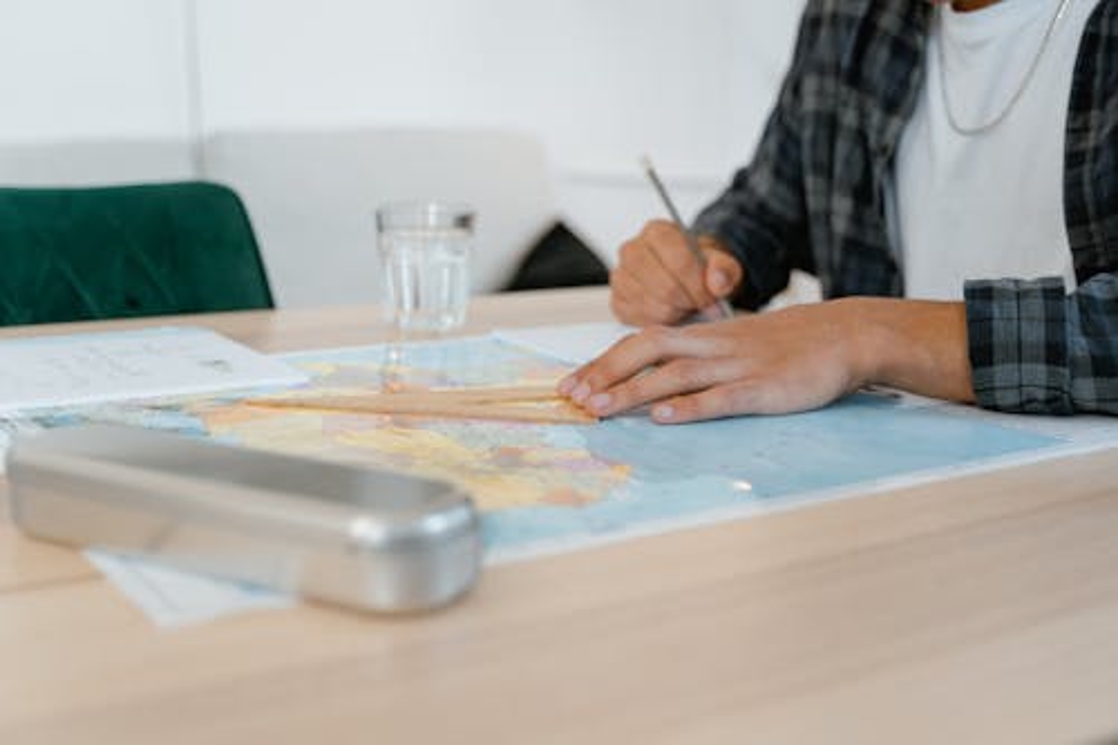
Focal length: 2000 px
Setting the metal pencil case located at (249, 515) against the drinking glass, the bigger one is the metal pencil case.
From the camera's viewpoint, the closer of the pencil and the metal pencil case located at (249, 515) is the metal pencil case.
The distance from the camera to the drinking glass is 1.34 meters.
